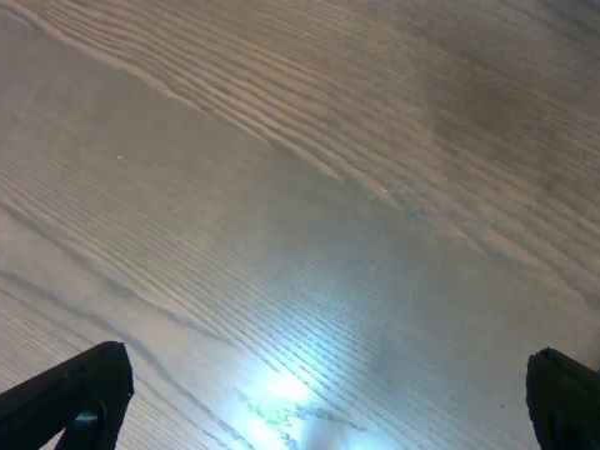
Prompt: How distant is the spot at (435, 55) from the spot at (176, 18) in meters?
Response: The vector from the spot at (176, 18) to the spot at (435, 55) has a length of 0.26 m.

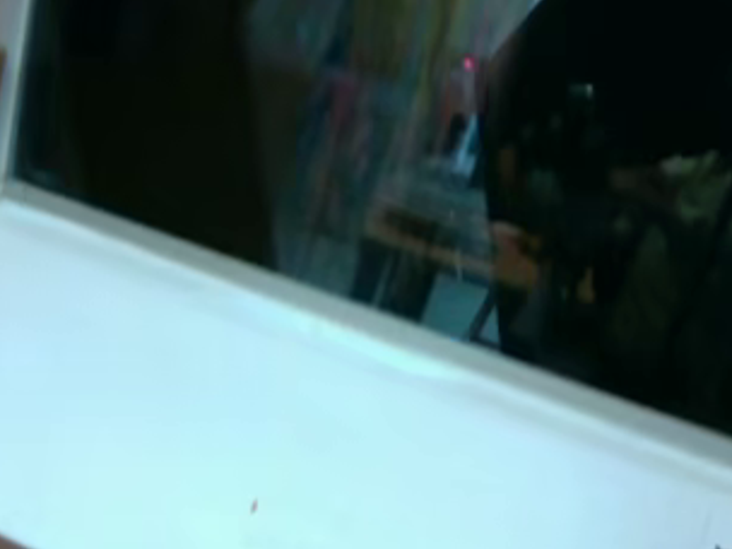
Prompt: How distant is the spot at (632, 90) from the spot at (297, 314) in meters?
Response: The vector from the spot at (297, 314) to the spot at (632, 90) has a length of 0.33 m.

